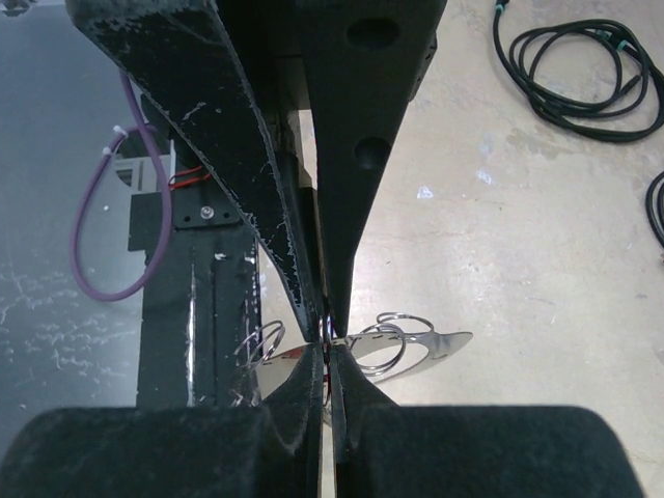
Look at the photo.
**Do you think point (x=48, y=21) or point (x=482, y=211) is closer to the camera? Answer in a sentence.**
Weighing point (x=48, y=21) against point (x=482, y=211) for camera distance, the nearer is point (x=482, y=211).

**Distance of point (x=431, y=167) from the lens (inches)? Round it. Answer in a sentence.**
Along the camera's viewing axis, point (x=431, y=167) is 20 in out.

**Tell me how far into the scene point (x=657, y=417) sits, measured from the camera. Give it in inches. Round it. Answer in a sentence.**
From the viewpoint of this photo, point (x=657, y=417) is 15 in away.

